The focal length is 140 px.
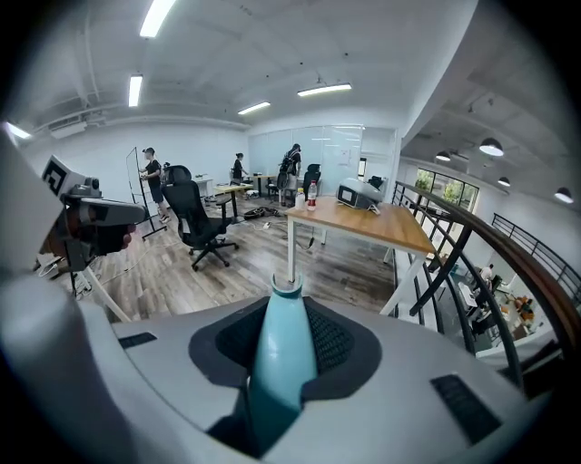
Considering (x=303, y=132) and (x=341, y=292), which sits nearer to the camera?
(x=341, y=292)

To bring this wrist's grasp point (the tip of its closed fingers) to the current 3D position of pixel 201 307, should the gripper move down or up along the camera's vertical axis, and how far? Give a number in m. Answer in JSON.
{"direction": "down", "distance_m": 0.652}

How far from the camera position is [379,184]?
411.8cm

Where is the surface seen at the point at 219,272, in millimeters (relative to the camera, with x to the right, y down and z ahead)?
(-819, 490, 1456)

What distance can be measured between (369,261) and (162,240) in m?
3.437

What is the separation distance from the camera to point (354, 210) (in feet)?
3.588

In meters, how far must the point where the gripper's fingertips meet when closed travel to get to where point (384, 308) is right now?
1.262

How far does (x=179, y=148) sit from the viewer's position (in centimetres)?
332.1

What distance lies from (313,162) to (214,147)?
3.665 metres

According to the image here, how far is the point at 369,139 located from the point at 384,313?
235.19 inches

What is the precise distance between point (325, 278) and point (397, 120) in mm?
4140

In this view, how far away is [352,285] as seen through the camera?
1.313m

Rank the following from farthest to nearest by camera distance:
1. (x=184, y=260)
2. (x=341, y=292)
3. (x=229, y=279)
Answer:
1. (x=184, y=260)
2. (x=229, y=279)
3. (x=341, y=292)

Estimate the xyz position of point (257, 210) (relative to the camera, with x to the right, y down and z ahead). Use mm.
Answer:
(-744, -447, 3077)

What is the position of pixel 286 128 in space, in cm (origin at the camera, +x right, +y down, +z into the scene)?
(-12.0, -356.3, 414.8)

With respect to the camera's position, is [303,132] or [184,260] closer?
[184,260]

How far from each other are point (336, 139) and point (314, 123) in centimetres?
87.8

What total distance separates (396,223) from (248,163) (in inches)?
244.33

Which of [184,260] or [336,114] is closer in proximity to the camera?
[184,260]

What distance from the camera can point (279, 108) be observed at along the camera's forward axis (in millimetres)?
3902

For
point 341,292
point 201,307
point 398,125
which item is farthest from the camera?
point 398,125

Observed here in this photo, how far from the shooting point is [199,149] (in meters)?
3.860

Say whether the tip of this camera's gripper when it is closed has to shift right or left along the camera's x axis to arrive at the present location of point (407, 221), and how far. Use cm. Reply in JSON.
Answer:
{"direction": "right", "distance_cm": 94.6}

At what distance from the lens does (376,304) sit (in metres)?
1.087

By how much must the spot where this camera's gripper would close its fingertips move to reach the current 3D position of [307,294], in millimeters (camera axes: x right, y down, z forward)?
(172, 564, 1122)

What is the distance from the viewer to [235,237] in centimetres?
219.2

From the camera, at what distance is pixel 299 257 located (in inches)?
69.08
